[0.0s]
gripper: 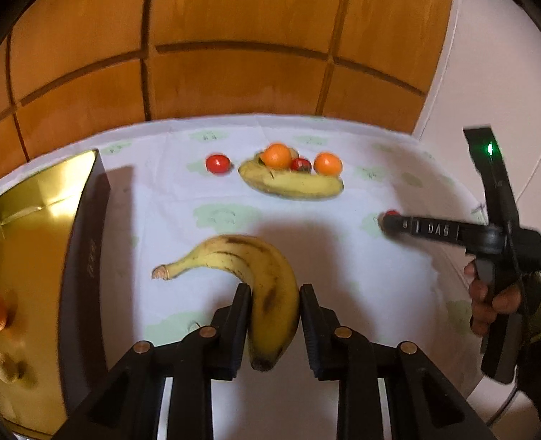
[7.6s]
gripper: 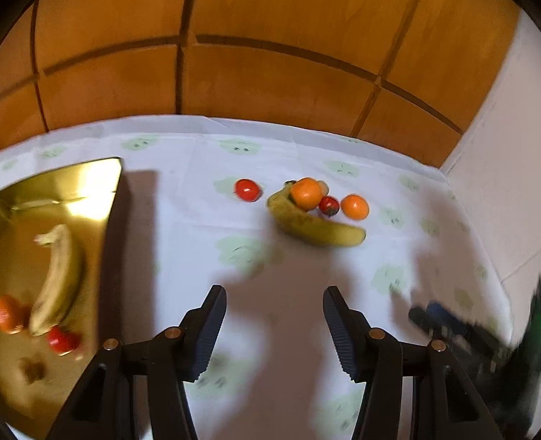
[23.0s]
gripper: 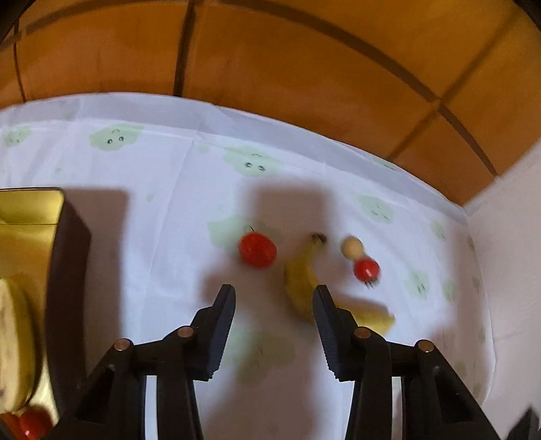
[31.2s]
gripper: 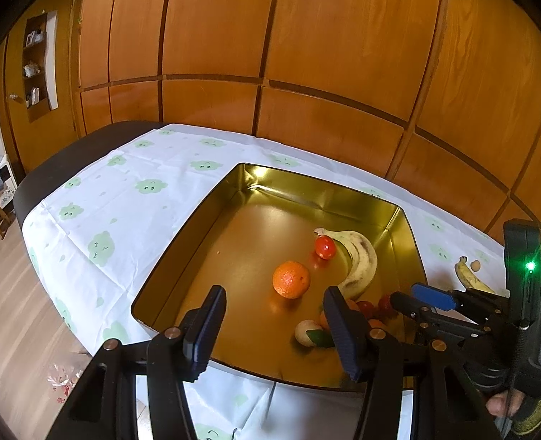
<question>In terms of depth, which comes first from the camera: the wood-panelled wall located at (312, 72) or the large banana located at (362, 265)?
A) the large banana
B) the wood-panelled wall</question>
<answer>A</answer>
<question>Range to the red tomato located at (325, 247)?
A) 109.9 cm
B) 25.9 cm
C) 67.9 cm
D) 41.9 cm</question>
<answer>B</answer>
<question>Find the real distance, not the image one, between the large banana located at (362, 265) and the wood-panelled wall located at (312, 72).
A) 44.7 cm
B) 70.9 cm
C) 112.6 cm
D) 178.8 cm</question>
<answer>A</answer>
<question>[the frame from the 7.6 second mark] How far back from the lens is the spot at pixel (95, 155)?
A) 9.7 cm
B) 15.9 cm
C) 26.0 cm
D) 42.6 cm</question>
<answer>C</answer>
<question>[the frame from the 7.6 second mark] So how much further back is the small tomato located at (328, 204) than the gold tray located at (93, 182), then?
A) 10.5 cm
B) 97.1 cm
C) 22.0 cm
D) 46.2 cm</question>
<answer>A</answer>
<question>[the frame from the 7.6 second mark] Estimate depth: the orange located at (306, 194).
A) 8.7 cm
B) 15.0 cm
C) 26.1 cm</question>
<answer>C</answer>
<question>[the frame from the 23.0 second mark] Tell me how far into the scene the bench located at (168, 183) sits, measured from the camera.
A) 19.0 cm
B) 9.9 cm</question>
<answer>A</answer>
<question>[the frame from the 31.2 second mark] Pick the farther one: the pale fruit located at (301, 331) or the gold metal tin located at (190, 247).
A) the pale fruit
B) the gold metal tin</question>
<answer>B</answer>
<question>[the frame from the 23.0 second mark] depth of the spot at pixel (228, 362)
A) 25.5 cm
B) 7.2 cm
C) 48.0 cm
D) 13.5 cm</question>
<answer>D</answer>
